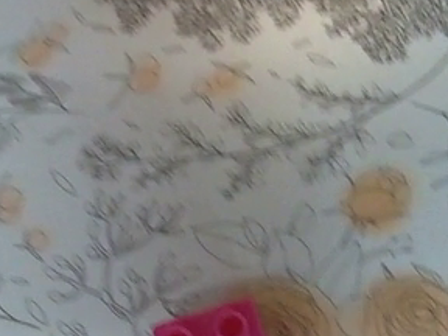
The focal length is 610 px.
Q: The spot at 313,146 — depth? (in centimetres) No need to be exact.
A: 21 cm
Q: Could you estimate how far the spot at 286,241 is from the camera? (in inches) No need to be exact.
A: 8 in
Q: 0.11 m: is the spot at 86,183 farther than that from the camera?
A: Yes
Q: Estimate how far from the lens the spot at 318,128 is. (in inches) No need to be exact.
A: 8 in
